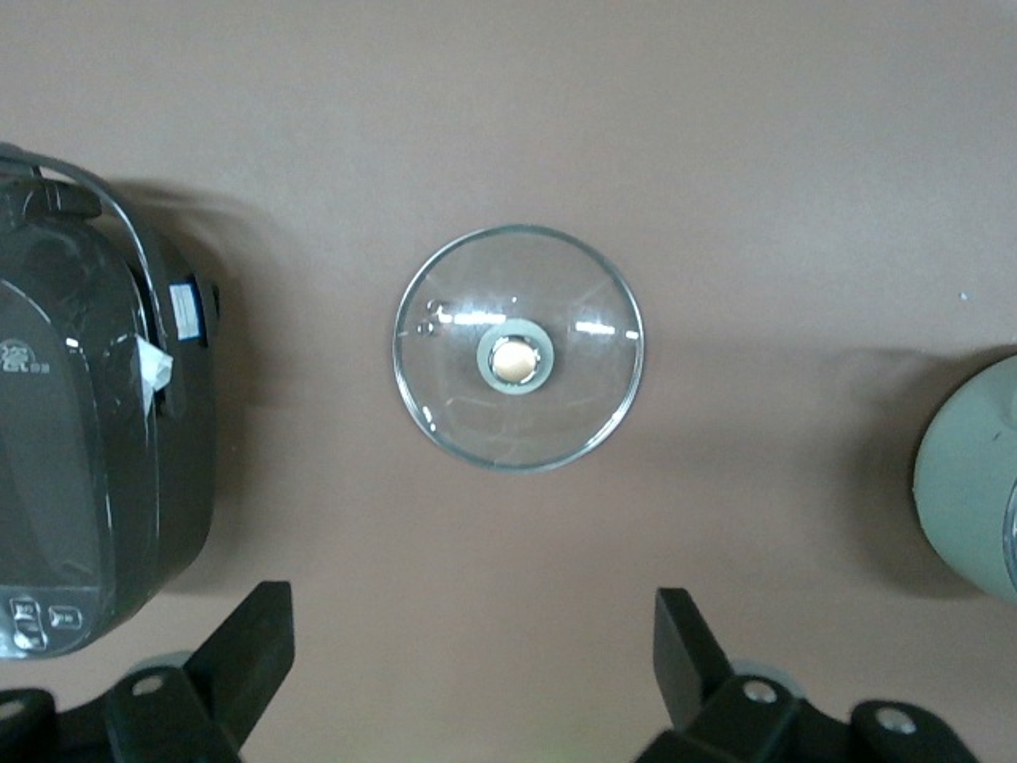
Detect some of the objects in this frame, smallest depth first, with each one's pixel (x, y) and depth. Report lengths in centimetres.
black rice cooker: [107, 410], 42.7 cm
light green pot: [965, 482], 52.9 cm
clear glass lid: [520, 348], 54.7 cm

